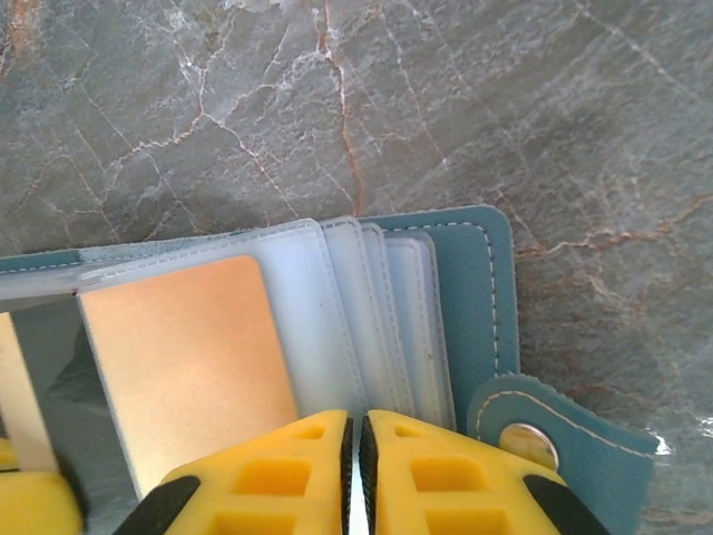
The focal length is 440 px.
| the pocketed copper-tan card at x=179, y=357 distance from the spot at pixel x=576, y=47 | 9 centimeters. |
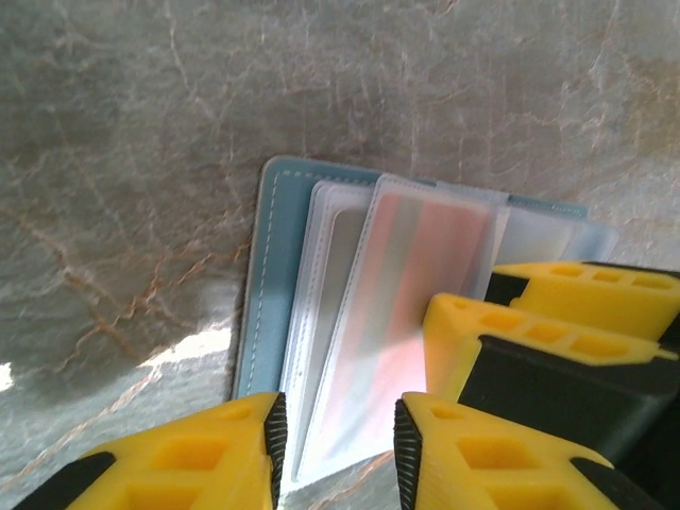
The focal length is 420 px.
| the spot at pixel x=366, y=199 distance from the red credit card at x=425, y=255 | 3 centimeters. |
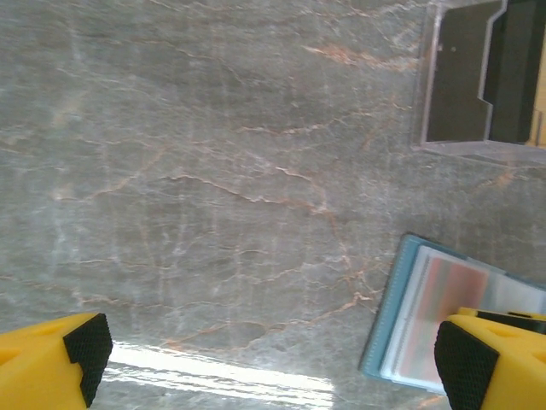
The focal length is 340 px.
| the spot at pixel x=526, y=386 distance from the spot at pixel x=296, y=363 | 18 centimeters. |
